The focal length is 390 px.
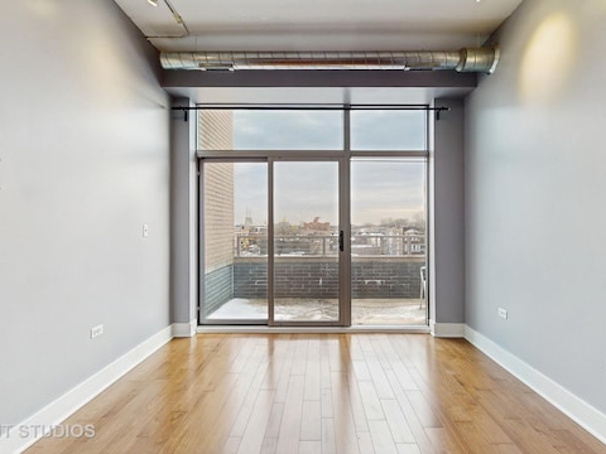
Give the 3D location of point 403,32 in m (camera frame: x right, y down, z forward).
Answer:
(0.96, -1.86, 3.63)

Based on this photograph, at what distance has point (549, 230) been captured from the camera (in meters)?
2.76

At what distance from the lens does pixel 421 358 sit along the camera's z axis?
365 centimetres

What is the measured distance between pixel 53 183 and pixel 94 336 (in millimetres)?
1186

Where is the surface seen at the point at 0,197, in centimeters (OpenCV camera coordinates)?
(-162, -16, 214)

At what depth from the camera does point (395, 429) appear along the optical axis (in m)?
2.37

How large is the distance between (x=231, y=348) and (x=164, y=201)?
5.77ft

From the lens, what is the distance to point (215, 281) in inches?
190

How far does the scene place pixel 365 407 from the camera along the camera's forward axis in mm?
2657

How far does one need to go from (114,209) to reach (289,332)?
95.0 inches

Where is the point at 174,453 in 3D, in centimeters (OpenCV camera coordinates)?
(-71, 126, 217)

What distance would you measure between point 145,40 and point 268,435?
3.70 meters

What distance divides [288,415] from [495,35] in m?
3.80

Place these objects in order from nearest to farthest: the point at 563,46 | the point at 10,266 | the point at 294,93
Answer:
the point at 10,266 → the point at 563,46 → the point at 294,93

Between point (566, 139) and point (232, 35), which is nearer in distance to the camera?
point (566, 139)

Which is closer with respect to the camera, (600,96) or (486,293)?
(600,96)

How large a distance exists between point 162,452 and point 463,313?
3.43 m

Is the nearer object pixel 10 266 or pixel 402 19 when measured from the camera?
pixel 10 266

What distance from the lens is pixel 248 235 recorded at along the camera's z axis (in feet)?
15.8

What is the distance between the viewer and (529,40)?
302cm

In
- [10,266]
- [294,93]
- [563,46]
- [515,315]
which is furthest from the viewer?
[294,93]

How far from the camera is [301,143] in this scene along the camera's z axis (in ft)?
15.5

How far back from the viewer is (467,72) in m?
3.93
